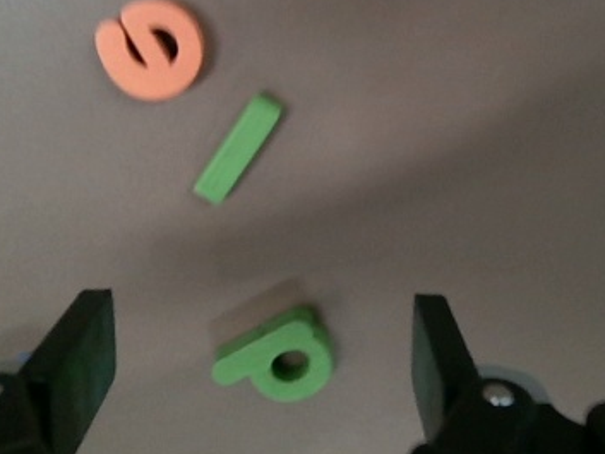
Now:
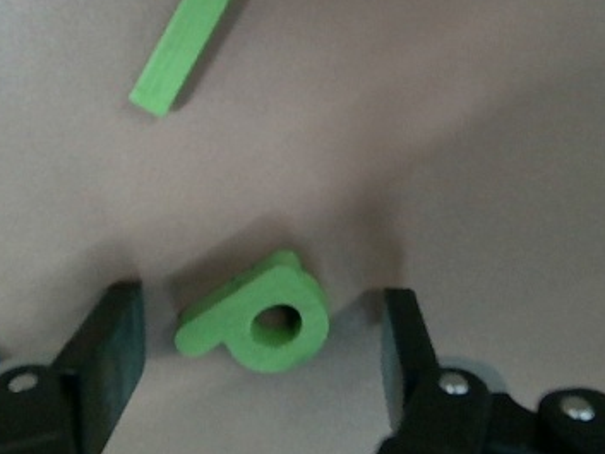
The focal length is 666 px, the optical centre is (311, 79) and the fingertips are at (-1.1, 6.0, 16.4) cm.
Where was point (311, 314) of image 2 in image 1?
[318, 359]
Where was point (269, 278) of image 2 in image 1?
[288, 329]
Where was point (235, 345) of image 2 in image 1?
[257, 379]
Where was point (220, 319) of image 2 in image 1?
[247, 358]
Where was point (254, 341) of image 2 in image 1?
[272, 377]
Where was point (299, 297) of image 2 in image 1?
[310, 345]
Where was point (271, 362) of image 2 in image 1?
[284, 394]
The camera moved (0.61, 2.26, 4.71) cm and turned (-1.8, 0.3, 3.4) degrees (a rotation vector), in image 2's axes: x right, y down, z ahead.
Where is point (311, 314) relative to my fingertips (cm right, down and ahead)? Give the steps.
Same point in image 1: (318, 359)
Lens distortion: small
Corrected for the turn = (318, 359) rotated by (1.8, -0.3, -3.4) degrees = (330, 334)
Shift in y = 334 - 314 = 20 px
Pixels from centre = 334 - 79 = 255 px
Depth = (focal length * move down - pixels from centre * move ahead) / shift = (666 * 2.26 - 255 * 4.71) / 20 = (1505.16 - 1201.05) / 20 = 304.11 / 20 = 15.2 cm
Right of the camera = (x - centre x) * depth / focal length = (311 - 311) * 15.2 / 666 = 0.0 cm
Down from the camera = (y - centre y) * depth / focal length = (314 - 79) * 15.2 / 666 = 5.4 cm
Offset = (right, down, depth) - fingertips = (0.0, 5.4, 15.2) - (-1.1, 6.0, 16.4) = (1.1, -0.6, -1.2) cm
Would closing now pinch that exact spot? yes
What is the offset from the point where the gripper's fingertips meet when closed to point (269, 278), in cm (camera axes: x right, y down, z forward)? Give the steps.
Same point in image 1: (288, 329)
Lens distortion: small
Corrected for the turn = (288, 329) rotated by (1.8, -0.3, -3.4) degrees = (299, 306)
Shift in x = 299 - 269 = 30 px
Pixels from centre = 299 - 311 = -12 px
Depth = (focal length * move right - pixels from centre * move ahead) / shift = (666 * 0.61 - (-12) * 4.71) / 30 = (406.26 - (-56.52)) / 30 = 462.78 / 30 = 15.4 cm
Right of the camera = (x - centre x) * depth / focal length = (269 - 311) * 15.4 / 666 = -1.0 cm
Down from the camera = (y - centre y) * depth / focal length = (278 - 79) * 15.4 / 666 = 4.6 cm
Offset = (right, down, depth) - fingertips = (-1.0, 4.6, 15.4) - (-1.1, 6.0, 16.4) = (0.1, -1.4, -1.0) cm
Would closing now pinch that exact spot? maybe
